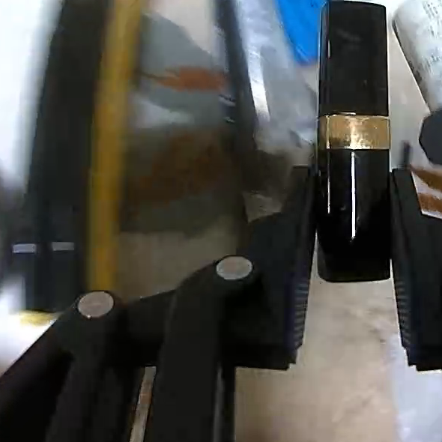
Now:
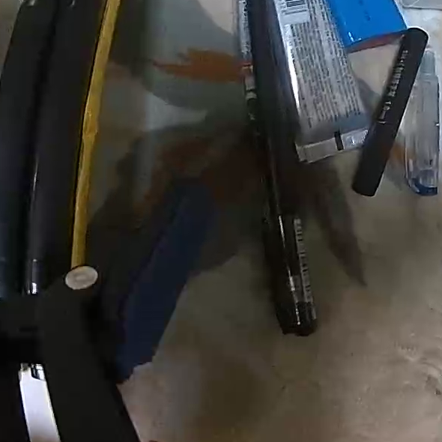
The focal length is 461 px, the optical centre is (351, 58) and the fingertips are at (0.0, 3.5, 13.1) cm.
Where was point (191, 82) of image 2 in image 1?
[178, 91]
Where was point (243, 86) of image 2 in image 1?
[219, 95]
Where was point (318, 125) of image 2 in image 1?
[280, 126]
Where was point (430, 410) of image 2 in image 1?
[374, 356]
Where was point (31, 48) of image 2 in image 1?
[53, 67]
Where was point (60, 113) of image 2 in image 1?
[78, 118]
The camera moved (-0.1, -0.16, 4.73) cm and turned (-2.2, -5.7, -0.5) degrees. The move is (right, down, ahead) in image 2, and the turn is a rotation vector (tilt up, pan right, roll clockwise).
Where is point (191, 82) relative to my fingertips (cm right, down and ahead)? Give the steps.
In image 1: (178, 91)
Lens distortion: too large to triangulate
Depth by eye ~ 16.1 cm
Right of the camera ~ -5.8 cm
Down from the camera ~ 0.9 cm
Offset = (right, down, depth) - fingertips = (-5.8, 0.9, 16.1) - (0.0, 3.5, 13.1) = (-5.8, -2.6, 3.0) cm
Between the fingers? no
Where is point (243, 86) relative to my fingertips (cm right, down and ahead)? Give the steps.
In image 1: (219, 95)
Lens distortion: too large to triangulate
Depth by eye ~ 17.1 cm
Right of the camera = (x - centre x) * depth / focal length = (243 - 351) * 17.1 / 461 = -4.0 cm
Down from the camera = (y - centre y) * depth / focal length = (86 - 58) * 17.1 / 461 = 1.0 cm
Offset = (right, down, depth) - fingertips = (-4.0, 1.0, 17.1) - (0.0, 3.5, 13.1) = (-4.0, -2.5, 4.0) cm
Between the fingers? no
